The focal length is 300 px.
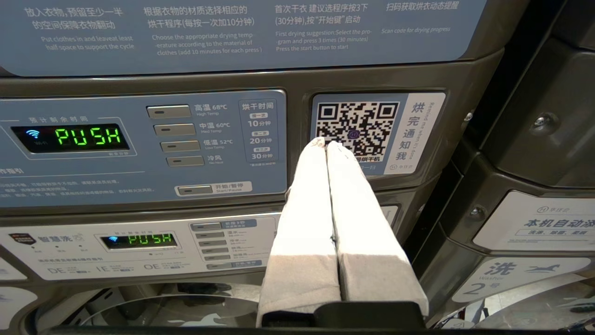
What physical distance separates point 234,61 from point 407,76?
0.376ft

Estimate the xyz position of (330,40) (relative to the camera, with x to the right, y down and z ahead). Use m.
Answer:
(0.019, -0.077, 0.180)

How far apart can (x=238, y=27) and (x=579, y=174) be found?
13.08 inches

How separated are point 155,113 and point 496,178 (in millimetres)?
331

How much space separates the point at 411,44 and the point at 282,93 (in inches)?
3.38

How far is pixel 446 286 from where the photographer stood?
474 mm

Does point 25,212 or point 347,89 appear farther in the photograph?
point 25,212

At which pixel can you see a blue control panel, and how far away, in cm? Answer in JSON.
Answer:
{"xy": [139, 144], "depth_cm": 21.6}

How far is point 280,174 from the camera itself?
253 millimetres

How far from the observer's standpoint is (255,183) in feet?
0.842

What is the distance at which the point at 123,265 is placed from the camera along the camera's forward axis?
0.332 metres

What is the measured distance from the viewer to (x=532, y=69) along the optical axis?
26.0cm

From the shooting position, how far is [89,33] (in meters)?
0.163

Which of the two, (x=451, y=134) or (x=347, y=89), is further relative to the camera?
(x=451, y=134)

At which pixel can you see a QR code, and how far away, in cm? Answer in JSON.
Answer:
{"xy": [357, 126], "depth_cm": 23.3}

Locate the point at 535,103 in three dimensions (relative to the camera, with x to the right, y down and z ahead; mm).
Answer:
(207, -58, 264)

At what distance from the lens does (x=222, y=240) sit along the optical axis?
1.027 feet

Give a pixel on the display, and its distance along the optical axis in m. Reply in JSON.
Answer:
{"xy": [88, 136], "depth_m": 0.207}

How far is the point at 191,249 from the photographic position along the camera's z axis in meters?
0.319

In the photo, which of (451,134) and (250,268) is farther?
(250,268)
